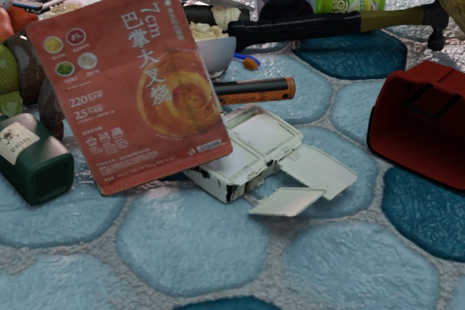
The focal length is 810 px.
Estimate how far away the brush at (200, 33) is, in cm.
112.6
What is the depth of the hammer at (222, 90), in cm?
97.0
